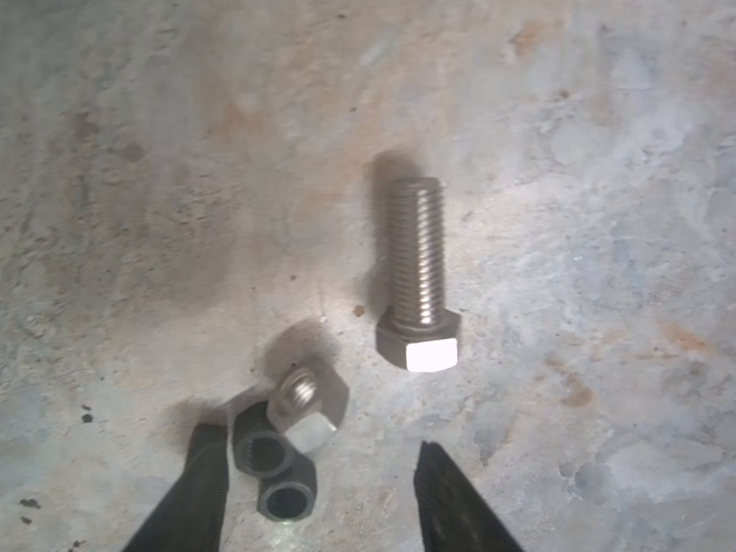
The distance from the fingertips to the thick hex-head screw at x=419, y=327 is 47 millimeters.
Projected onto the approach axis, the distance from the fingertips to the nut at x=312, y=394 comes to 33 millimeters.
